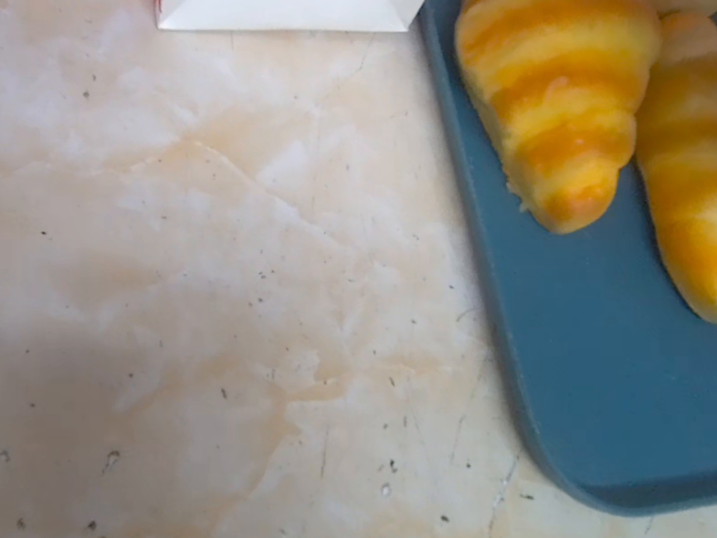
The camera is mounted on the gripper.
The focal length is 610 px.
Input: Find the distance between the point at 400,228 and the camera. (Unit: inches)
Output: 9.8in
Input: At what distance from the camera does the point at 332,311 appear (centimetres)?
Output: 22.6cm
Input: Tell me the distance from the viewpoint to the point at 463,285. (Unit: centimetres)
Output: 25.1cm
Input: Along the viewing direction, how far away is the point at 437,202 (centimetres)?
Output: 26.0cm
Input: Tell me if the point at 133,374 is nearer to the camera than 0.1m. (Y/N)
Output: N
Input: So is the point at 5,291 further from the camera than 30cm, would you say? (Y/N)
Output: N
